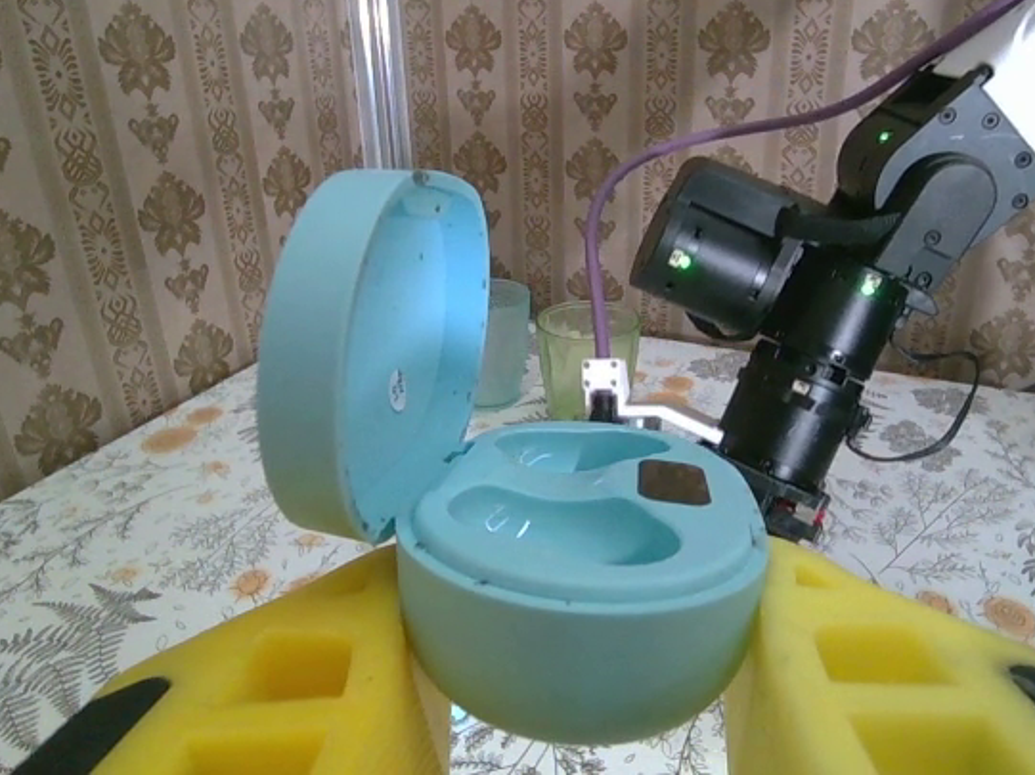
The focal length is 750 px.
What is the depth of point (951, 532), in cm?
48.1
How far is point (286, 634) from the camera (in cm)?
7.3
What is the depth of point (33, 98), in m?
0.528
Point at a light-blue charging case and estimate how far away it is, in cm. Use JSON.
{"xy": [580, 607], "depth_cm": 6.6}
